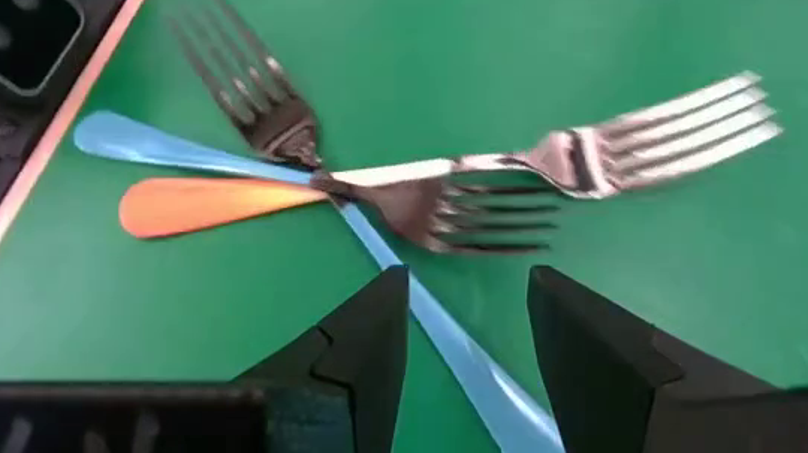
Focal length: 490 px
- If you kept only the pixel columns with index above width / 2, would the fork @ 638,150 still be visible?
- Yes.
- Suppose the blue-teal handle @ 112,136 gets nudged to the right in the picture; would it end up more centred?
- Yes.
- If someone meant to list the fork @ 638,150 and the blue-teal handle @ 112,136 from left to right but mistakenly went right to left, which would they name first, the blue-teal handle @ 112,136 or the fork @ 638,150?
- The fork.
